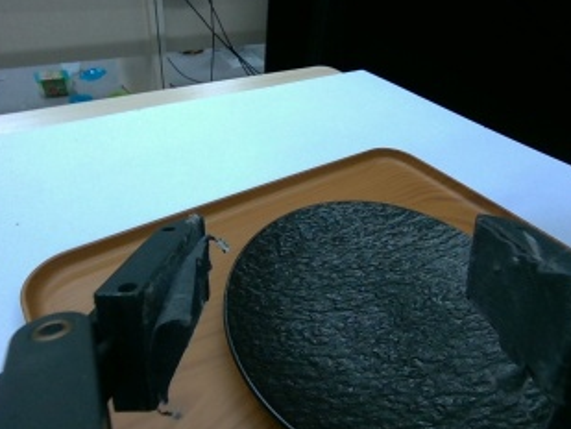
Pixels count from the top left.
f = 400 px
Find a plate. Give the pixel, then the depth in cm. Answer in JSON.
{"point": [350, 361], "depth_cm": 23.2}
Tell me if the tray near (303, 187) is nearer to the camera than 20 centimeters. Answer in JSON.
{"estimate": false}
